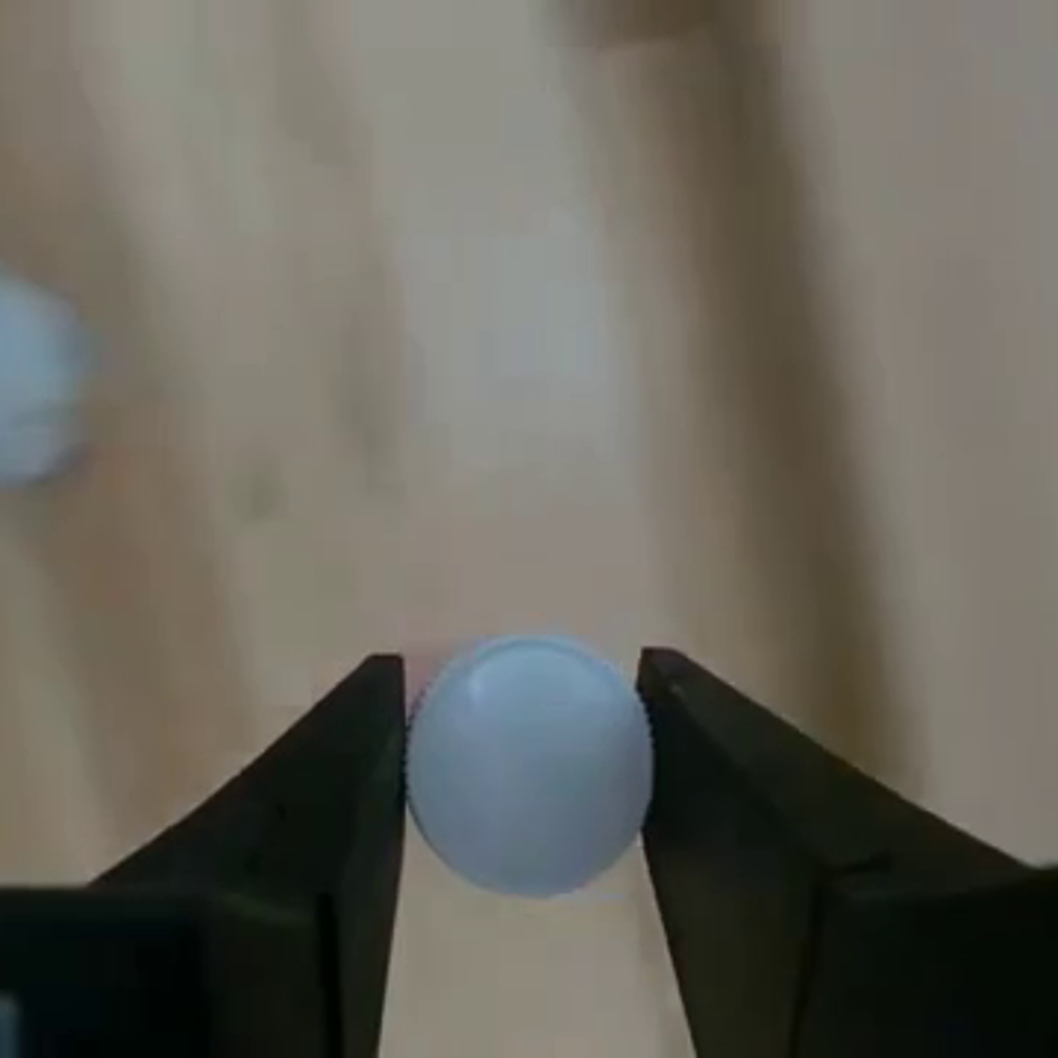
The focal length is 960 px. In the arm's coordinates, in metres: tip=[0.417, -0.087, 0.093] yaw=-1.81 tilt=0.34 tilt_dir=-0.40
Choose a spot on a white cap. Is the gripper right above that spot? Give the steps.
White cap: at (530, 768)
Going straight down, the gripper lands at: (515, 696)
Gap right in the picture ≈ -0.001 m
Gap up in the picture ≈ -0.004 m
Picture right, in the arm's axes = (cos(yaw), sin(yaw)) = (cos(-1.81), sin(-1.81)) = (-0.237, -0.972)
Picture up, in the arm's axes = (-sin(yaw), cos(yaw)) = (0.972, -0.237)
Move = gap right × picture right + gap up × picture up = -0.001 × (-0.237, -0.972) + (-0.004) × (0.972, -0.237) = (-0.004, 0.002) m
New position = tip + move = (0.417, -0.087) + (-0.004, 0.002) = (0.413, -0.085) m
Distance to move = √((-0.004)² + 0.002²) = 0.004 m
Lined up (within 0.02 m)? 0.004 < 0.02, so yes
